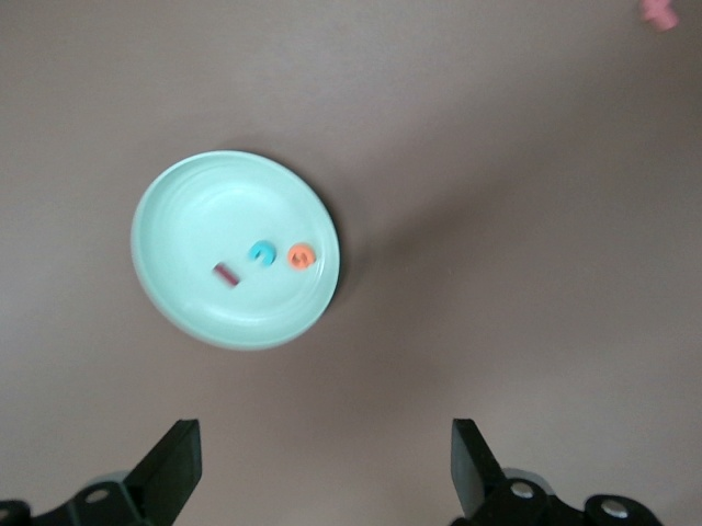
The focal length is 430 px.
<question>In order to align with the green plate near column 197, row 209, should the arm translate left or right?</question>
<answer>left</answer>
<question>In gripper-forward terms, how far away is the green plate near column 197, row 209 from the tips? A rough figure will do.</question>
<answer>0.25 meters</answer>
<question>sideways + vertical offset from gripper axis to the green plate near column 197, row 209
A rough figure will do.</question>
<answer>left: 0.14 meters; up: 0.10 meters</answer>
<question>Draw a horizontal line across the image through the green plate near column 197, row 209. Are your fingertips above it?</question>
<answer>no</answer>
